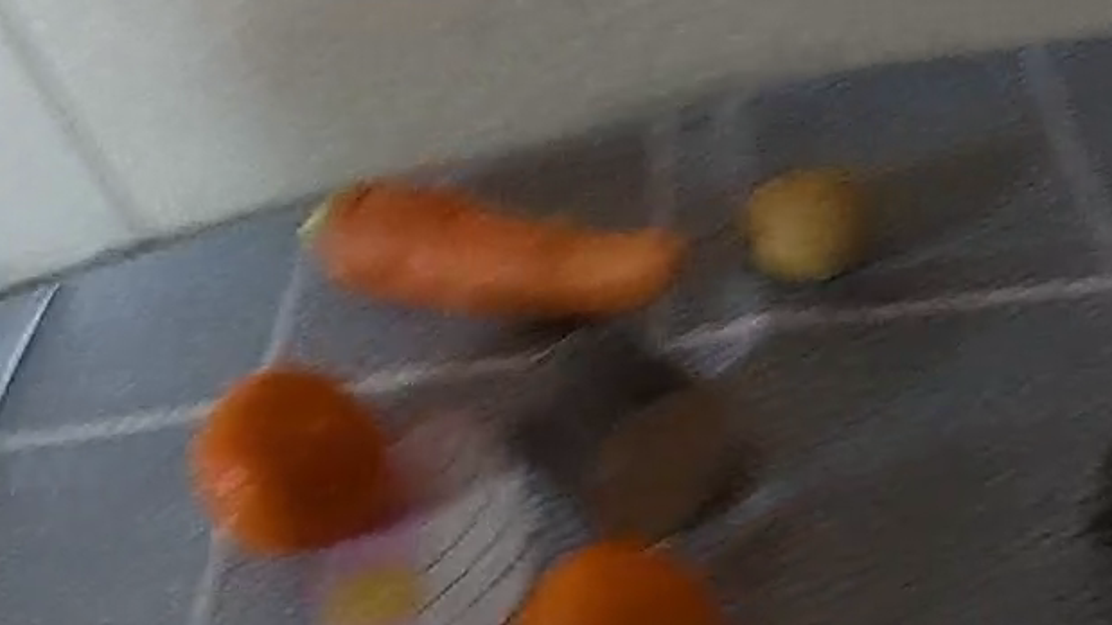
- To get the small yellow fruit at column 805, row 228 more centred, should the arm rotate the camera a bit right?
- Yes
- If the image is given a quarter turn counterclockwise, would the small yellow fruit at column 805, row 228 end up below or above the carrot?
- Above
